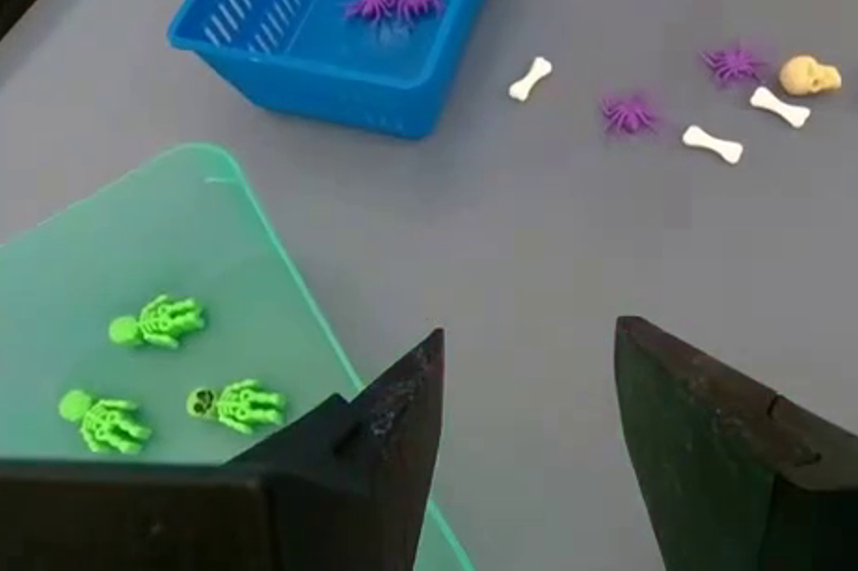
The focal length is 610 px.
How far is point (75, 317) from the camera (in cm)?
23.4
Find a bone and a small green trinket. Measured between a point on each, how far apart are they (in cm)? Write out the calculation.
Bone: at (542, 67), depth ≈ 28.2 cm
Small green trinket: at (244, 406), depth ≈ 21.8 cm
Gap across the image ≈ 18.3 cm
Depth gap = 28.2 − 21.8 = 6.4 cm
Distance = √(gap across the image² + depth gap²) = √(18.3² + 6.4²) = 19.4 cm
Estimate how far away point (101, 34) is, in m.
0.320
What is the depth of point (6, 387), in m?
0.225
